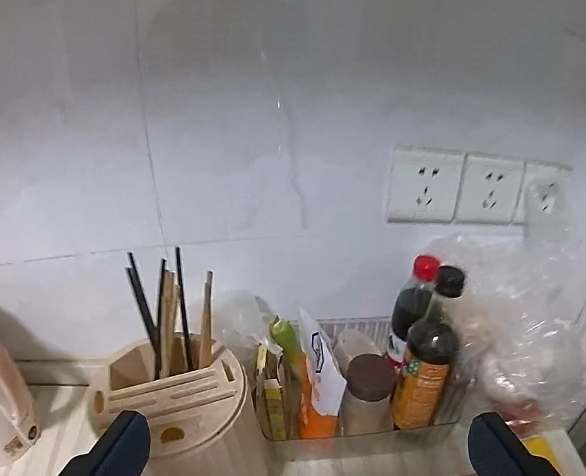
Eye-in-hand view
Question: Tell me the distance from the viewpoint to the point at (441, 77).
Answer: 36.9cm

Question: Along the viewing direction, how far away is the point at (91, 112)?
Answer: 36.0cm

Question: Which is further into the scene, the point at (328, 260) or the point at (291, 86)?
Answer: the point at (328, 260)

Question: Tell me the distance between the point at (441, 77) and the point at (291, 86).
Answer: 15.7cm

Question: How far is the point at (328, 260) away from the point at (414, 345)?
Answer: 14.8cm

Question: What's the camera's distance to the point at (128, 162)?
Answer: 39.3cm

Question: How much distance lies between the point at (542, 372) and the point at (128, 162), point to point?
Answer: 52.6cm

